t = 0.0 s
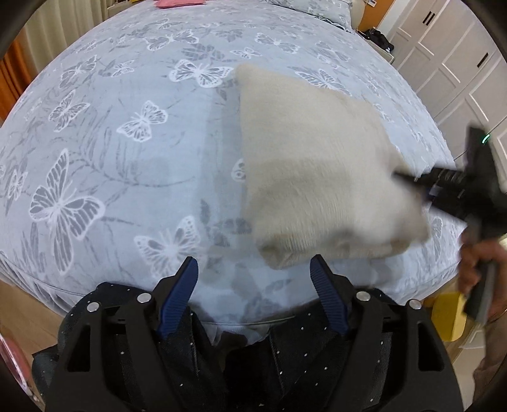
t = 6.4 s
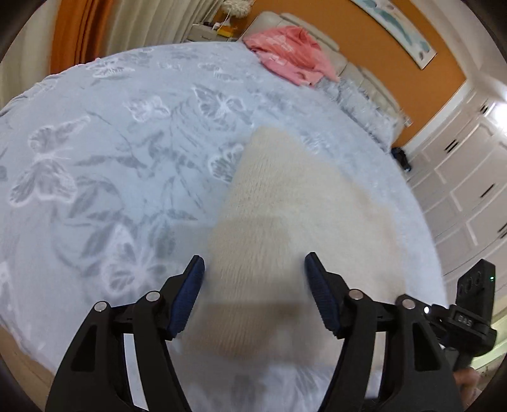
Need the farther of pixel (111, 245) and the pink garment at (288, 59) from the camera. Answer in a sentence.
Looking at pixel (111, 245) and the pink garment at (288, 59), the one further back is the pink garment at (288, 59).

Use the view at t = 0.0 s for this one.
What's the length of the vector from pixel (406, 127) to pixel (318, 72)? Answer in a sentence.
The direct distance between pixel (406, 127) and pixel (318, 72) works out to 11.6 in.

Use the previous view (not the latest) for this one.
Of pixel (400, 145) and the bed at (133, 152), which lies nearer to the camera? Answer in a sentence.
Of pixel (400, 145) and the bed at (133, 152), the shallower in depth is the bed at (133, 152).

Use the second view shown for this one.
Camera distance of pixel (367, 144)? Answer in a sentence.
Pixel (367, 144) lies at roughly 36.1 in from the camera.

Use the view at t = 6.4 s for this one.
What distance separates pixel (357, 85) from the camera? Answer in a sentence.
The photo places pixel (357, 85) at a depth of 49.3 in.

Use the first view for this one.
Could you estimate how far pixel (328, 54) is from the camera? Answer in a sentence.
The depth of pixel (328, 54) is 17.4 in.

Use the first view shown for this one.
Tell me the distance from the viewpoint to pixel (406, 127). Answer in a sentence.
Seen from the camera, pixel (406, 127) lies at a depth of 15.1 in.

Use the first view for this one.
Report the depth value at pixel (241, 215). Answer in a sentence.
Pixel (241, 215) has a depth from the camera of 7.6 in.

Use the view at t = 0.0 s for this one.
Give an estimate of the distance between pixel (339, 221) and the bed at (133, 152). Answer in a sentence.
The straight-line distance between pixel (339, 221) and the bed at (133, 152) is 8.9 in.

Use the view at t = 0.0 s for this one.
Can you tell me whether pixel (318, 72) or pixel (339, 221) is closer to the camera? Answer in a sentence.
In the depth comparison of pixel (318, 72) and pixel (339, 221), the closer one is pixel (339, 221).

